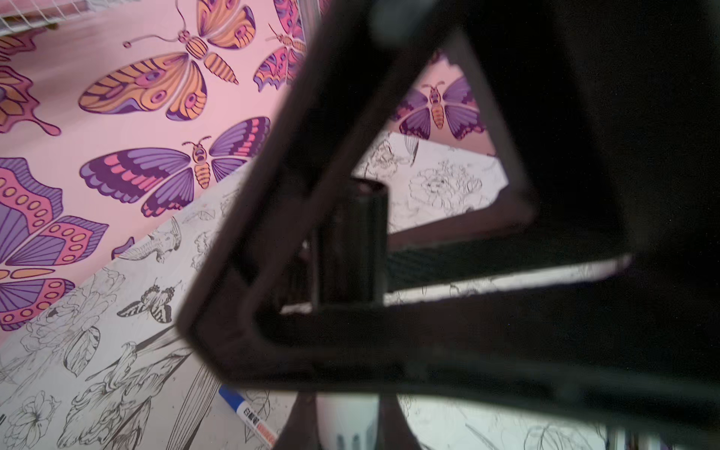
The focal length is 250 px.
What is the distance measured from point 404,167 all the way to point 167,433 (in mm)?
534

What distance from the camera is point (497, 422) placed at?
0.858ft

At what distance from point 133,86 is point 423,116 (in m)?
0.585

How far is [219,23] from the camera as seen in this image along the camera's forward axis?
1.618 ft

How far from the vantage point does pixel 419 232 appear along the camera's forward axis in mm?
61

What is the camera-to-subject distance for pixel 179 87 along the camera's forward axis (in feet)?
1.562

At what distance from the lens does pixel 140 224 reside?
1.629 ft

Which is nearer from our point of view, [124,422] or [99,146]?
[124,422]

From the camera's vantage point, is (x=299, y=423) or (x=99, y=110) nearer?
(x=299, y=423)

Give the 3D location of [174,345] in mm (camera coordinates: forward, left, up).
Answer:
(350, 236, -163)

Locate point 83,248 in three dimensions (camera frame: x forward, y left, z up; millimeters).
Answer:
(438, 453, -48)

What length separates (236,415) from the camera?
290 millimetres

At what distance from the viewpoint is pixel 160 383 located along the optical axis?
0.321 m

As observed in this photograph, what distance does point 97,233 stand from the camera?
0.447 meters

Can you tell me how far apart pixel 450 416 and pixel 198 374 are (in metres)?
0.303

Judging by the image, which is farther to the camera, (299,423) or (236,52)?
(236,52)

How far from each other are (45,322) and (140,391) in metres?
0.232

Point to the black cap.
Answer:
(351, 241)
